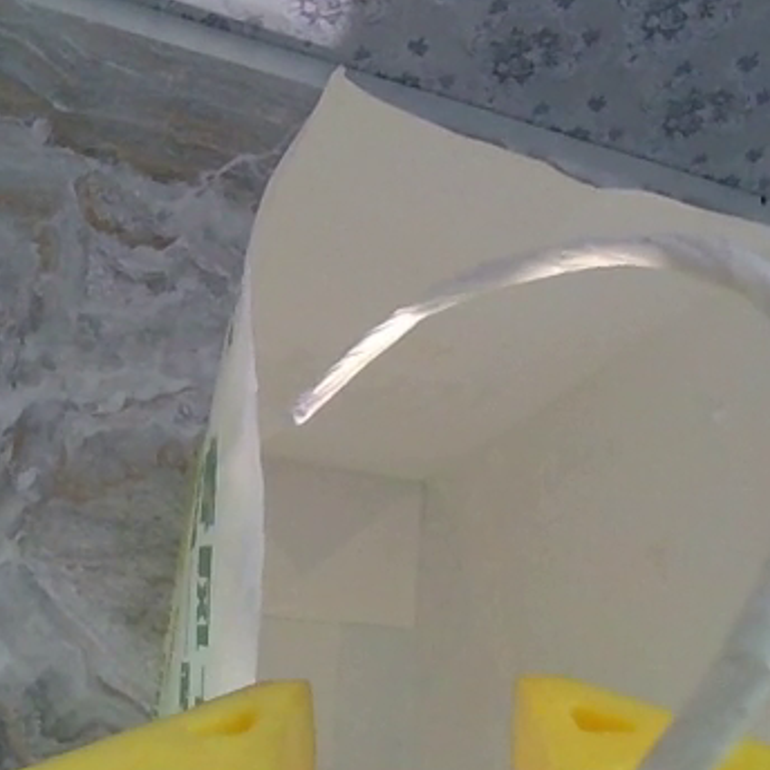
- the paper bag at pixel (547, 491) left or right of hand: right
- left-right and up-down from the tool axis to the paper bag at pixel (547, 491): right by 0.050 m / down by 0.093 m
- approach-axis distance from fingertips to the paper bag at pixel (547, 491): 0.196 m
